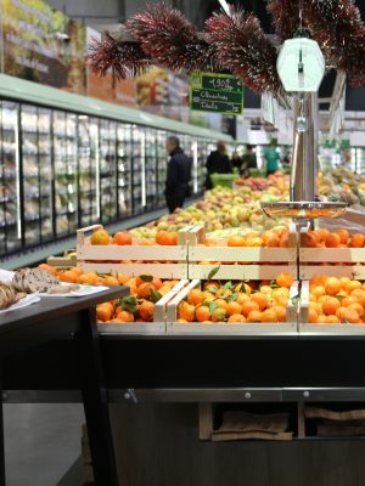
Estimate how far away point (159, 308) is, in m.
2.928
